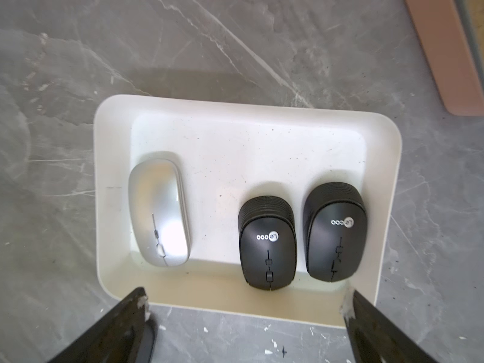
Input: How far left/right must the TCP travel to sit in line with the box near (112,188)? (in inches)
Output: 5.7 inches left or so.
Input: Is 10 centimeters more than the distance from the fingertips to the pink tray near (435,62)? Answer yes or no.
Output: no
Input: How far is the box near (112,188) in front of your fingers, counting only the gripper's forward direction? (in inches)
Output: Estimated 5.2 inches.
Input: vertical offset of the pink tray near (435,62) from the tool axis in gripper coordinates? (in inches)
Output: Go 3.8 inches up.
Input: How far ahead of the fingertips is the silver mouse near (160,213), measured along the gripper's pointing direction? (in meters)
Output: Still 0.117 meters.
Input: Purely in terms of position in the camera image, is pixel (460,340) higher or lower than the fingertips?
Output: Pixel (460,340) is lower in the camera image.
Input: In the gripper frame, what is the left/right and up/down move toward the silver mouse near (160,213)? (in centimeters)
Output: You'd move 8.8 centimeters left and 3.6 centimeters down.
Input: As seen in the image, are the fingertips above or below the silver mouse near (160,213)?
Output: In the image, the fingertips are below the silver mouse near (160,213).
